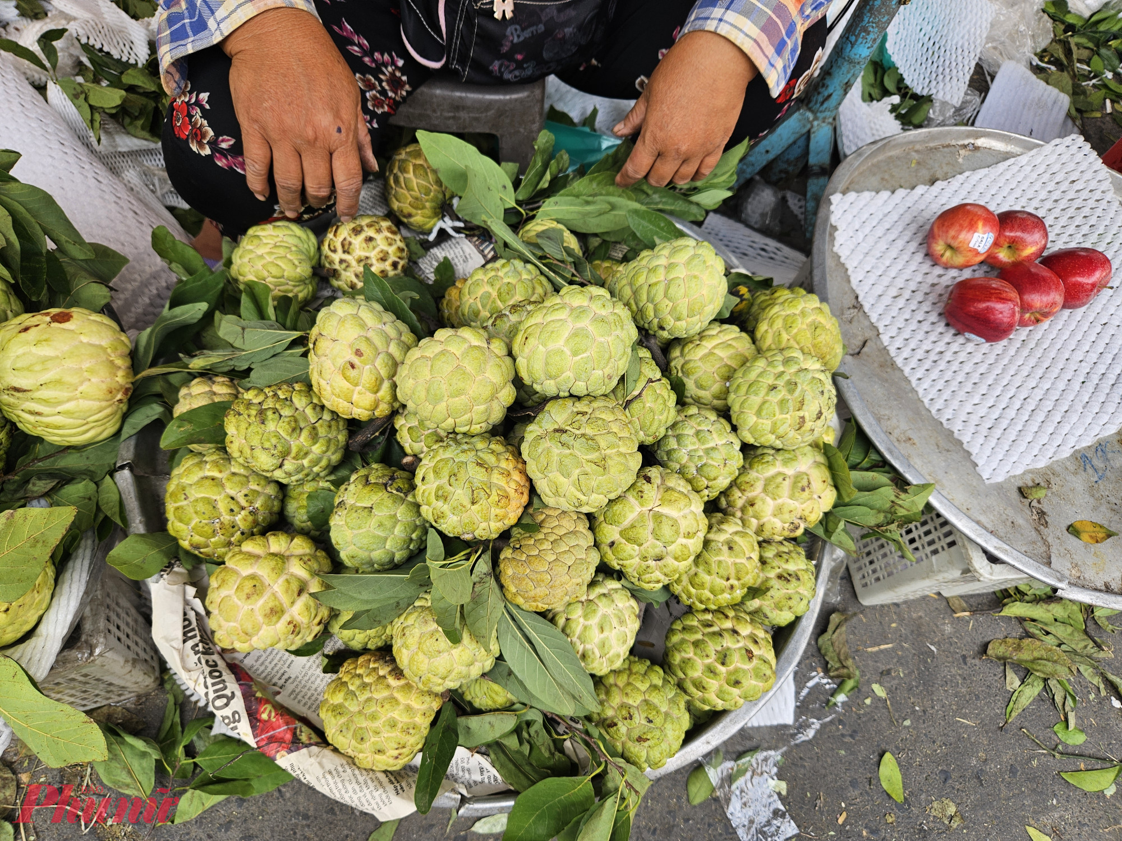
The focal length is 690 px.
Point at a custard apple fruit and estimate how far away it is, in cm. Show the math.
Location: (780, 491)
Edge pixels: (720, 509), (829, 476)
Span in the image = √((829 - 720)² + (509 - 476)²) = 114 px
Actual span ≈ 8.2 cm
Depth = focal length × actual span / span in the image = 690 × 8.2 / 114 = 49.6 cm
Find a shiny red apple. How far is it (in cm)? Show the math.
Location: (1079, 273)
Edge pixels: (1051, 252), (1100, 289)
Span in the image = √((1100 - 1051)² + (289 - 252)²) = 61 px
Actual span ≈ 5.9 cm
Depth = focal length × actual span / span in the image = 690 × 5.9 / 61 = 66.7 cm
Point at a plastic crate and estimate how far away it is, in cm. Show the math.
Location: (928, 567)
Edge pixels: (849, 567), (1024, 574)
Span in the image = √((1024 - 849)² + (574 - 567)²) = 175 px
Actual span ≈ 17.3 cm
Depth = focal length × actual span / span in the image = 690 × 17.3 / 175 = 68.2 cm
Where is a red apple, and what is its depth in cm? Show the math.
Location: (983, 308)
Edge pixels: (947, 301), (1020, 316)
Span in the image = √((1020 - 947)² + (316 - 301)²) = 75 px
Actual span ≈ 6.8 cm
Depth = focal length × actual span / span in the image = 690 × 6.8 / 75 = 62.6 cm
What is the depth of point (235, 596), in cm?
44.7
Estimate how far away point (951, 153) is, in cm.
76.0
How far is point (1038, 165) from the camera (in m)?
0.744
